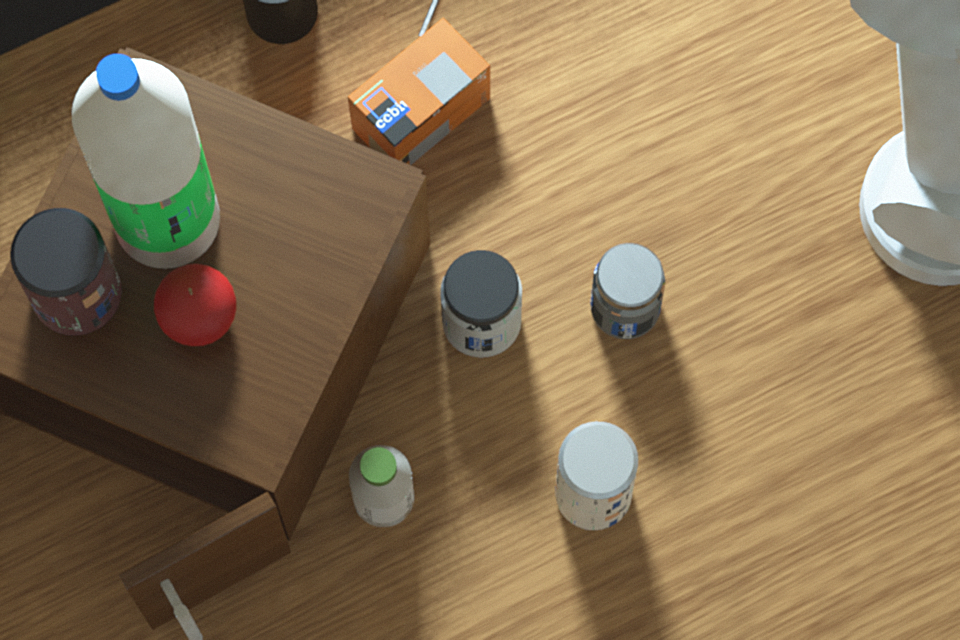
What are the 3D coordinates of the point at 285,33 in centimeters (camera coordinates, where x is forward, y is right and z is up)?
(245.7, -17.6, 25.9)

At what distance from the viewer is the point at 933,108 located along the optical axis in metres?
2.13

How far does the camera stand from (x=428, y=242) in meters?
2.41

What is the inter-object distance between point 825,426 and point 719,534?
135mm

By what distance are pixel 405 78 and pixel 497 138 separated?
115mm

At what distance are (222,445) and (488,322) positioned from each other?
0.26 meters

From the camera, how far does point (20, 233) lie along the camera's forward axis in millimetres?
2125

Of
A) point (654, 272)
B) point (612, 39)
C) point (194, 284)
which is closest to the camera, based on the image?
point (194, 284)

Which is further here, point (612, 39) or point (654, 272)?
point (612, 39)

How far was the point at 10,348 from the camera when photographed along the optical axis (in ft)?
7.26

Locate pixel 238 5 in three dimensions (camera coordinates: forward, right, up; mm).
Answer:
(2491, -222, 289)

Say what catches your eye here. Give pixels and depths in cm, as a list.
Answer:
- box (421,95): 238.1 cm
- can (66,271): 211.5 cm

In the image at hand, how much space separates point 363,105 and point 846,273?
453 mm

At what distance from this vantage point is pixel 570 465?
7.329 ft

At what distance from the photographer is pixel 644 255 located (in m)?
2.32

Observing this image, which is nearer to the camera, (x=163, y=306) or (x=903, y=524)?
(x=163, y=306)

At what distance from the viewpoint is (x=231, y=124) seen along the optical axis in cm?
226.9

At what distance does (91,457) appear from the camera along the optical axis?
2.36 metres
